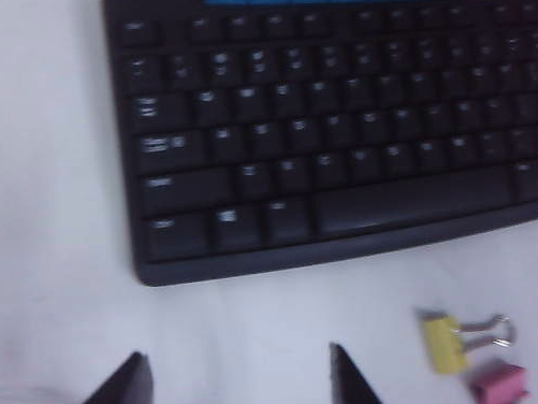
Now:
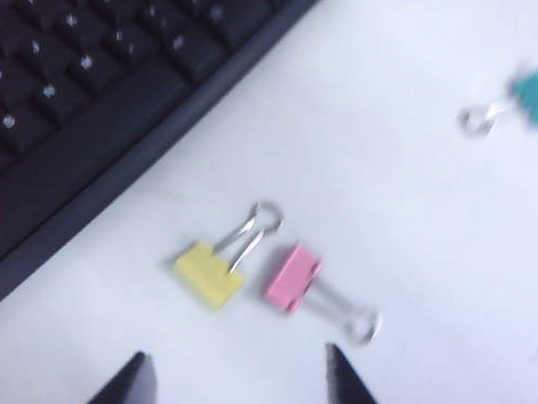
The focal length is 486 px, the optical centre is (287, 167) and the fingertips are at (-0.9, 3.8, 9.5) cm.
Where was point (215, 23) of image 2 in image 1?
out of view
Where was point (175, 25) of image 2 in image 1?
[523, 152]
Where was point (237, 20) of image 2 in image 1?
out of view
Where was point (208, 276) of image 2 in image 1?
[442, 345]
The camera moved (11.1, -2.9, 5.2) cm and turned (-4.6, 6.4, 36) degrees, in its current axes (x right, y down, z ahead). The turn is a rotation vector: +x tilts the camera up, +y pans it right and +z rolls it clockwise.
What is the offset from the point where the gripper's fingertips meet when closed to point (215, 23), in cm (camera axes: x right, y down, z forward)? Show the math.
In image 1: out of view, so can't triangulate
Depth ≈ 21.5 cm
Right of the camera = (x − centre x) × depth / focal length = (215 − 287) × 21.5 / 486 = -3.2 cm
Down from the camera = (y − centre y) × depth / focal length = (23 − 167) × 21.5 / 486 = -6.4 cm
From the fingertips = (right, down, depth) − fingertips = (-3.2, -6.4, 21.5) − (-0.9, 3.8, 9.5) = (-2.3, -10.2, 12.0) cm
Is that point where the fingertips would close? no
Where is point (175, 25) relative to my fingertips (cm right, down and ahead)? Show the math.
In image 1: (523, 152)
Lens distortion: small
Corrected for the turn = (523, 152) rotated by (4.6, -6.4, -36) degrees = (402, 0)
Shift in x = 402 − 175 = 227 px
Pixels from centre = 402 − 287 = 115 px
Depth = (focal length × move right − pixels from centre × move ahead) / shift = (486 × 11.1 − 115 × 5.2) / 227 = (5394.6 − 598) / 227 = 4796.6 / 227 = 21.1 cm
Right of the camera = (x − centre x) × depth / focal length = (175 − 287) × 21.1 / 486 = -4.9 cm
Down from the camera = (y − centre y) × depth / focal length = (25 − 167) × 21.1 / 486 = -6.2 cm
From the fingertips = (right, down, depth) − fingertips = (-4.9, -6.2, 21.1) − (-0.9, 3.8, 9.5) = (-4.0, -10.0, 11.6) cm
Is that point where the fingertips would close? no
